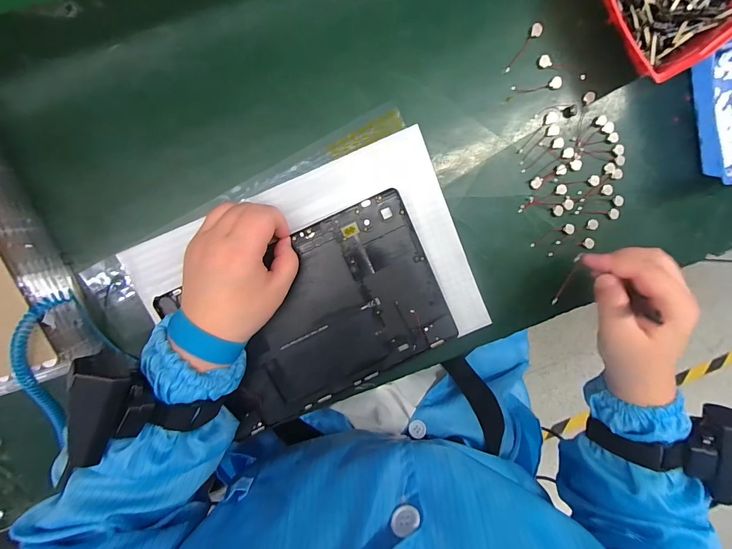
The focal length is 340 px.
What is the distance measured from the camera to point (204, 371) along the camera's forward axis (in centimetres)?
24.7

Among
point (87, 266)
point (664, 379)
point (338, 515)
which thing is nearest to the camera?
point (338, 515)

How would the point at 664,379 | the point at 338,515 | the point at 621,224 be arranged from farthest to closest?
1. the point at 621,224
2. the point at 664,379
3. the point at 338,515

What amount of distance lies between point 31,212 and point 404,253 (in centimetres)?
31.0

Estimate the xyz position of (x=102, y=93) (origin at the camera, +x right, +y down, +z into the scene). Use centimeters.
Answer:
(-20.7, -14.2, 26.6)

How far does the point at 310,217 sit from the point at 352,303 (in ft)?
0.287

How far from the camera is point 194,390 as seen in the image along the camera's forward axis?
24.6 cm

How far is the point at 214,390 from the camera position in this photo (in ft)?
0.824

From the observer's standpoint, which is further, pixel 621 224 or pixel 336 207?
pixel 621 224

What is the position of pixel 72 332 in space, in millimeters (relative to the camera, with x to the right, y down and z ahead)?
(-240, 48, 276)

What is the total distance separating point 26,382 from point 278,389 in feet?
0.623

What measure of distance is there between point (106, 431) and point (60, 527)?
8.8 cm

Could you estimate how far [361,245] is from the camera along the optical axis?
310mm

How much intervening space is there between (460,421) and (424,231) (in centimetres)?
22.9

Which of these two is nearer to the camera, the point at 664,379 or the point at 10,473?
the point at 664,379

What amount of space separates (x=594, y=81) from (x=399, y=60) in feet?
0.601

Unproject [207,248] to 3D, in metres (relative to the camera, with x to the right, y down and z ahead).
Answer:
(-0.112, -0.018, 0.238)

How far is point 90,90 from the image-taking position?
10.41 inches

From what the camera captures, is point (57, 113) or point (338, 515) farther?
point (57, 113)

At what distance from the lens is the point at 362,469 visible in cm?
25.8

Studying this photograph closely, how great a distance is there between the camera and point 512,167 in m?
0.316

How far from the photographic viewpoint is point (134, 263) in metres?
0.292

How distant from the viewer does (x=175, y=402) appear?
0.794 ft
